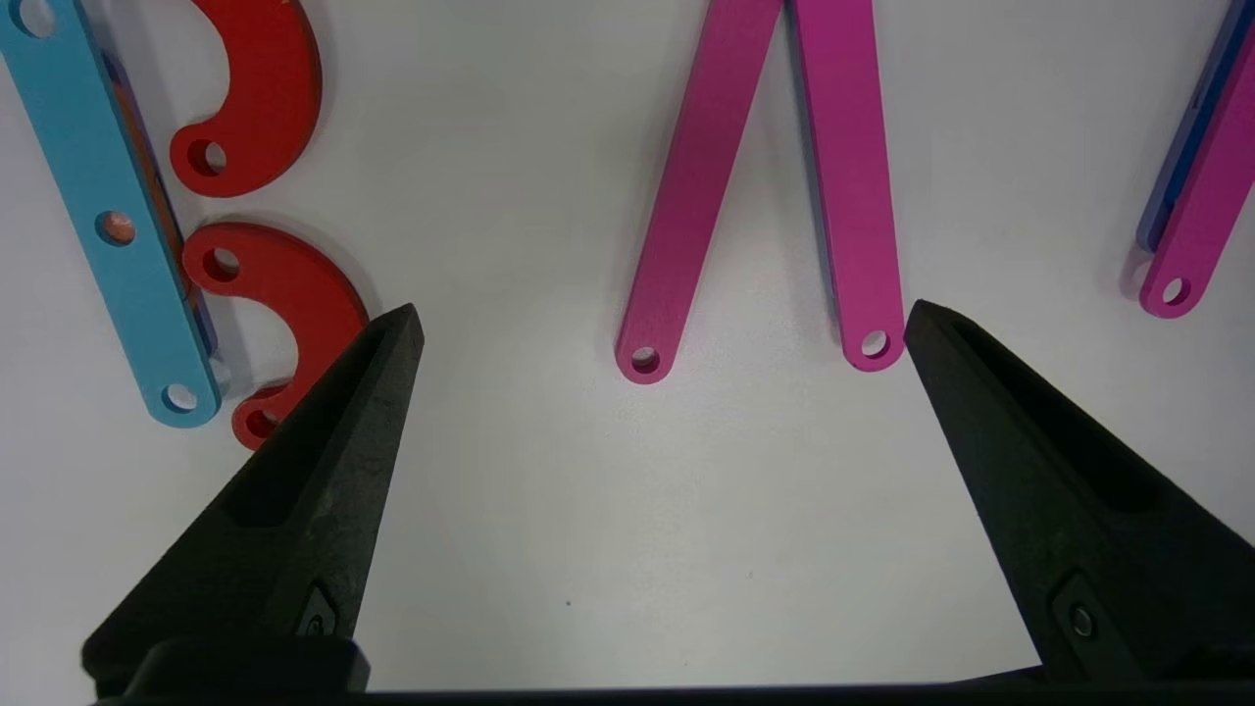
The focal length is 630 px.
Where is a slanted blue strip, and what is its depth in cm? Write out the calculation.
Location: (59, 72)
Endpoints: (45, 38), (197, 425)
Apparent size = sqrt((197 - 45)^2 + (425 - 38)^2) = 416 px
Physical size: about 10.6 cm
Depth = focal length * physical size / apparent size = 630 * 10.6 / 416 = 16.1 cm
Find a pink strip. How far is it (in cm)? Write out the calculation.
Location: (865, 282)
Endpoints: (818, 187), (888, 180)
Apparent size = sqrt((888 - 818)^2 + (187 - 180)^2) = 70 px
Physical size: about 2.1 cm
Depth = focal length * physical size / apparent size = 630 * 2.1 / 70 = 18.9 cm
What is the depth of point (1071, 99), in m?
0.19
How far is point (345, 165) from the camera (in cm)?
18.0
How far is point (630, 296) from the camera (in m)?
0.20
